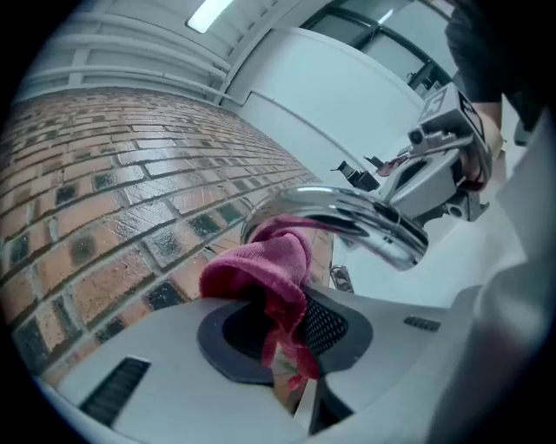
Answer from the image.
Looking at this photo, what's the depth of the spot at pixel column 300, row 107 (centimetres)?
109.6
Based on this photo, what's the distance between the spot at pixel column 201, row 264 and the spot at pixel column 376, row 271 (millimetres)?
403
